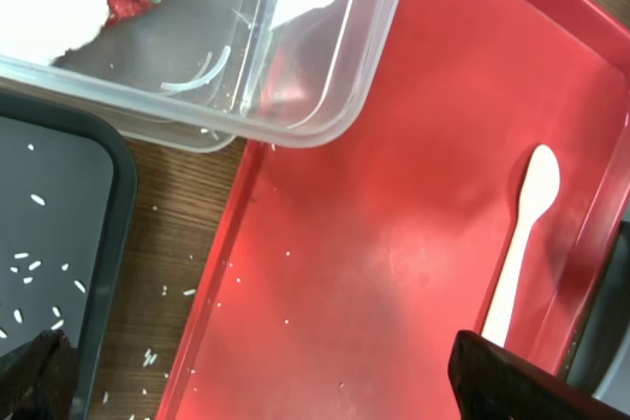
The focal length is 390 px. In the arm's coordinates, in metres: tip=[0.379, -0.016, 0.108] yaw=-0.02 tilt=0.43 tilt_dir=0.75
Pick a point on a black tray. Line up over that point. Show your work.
Black tray: pixel (3, 171)
Where the gripper would land: (191, 242)
Gap right in the image ≈ -0.083 m
Gap up in the image ≈ 0.038 m
Image right, in the arm's axes = (cos(yaw), sin(yaw)) = (cos(-0.02), sin(-0.02)) = (1.000, -0.020)
Image up, in the arm's axes = (-sin(yaw), cos(yaw)) = (0.020, 1.000)
Move = gap right × image right + gap up × image up = -0.083 × (1.000, -0.020) + 0.038 × (0.020, 1.000) = (-0.082, 0.040) m
Goal = tip + move = (0.379, -0.016) + (-0.082, 0.040) = (0.297, 0.024) m
Length of the move = √((-0.082)² + 0.040²) = 0.091 m
Lined up before the move (within 0.02 m)? 0.091 ≥ 0.02, so no
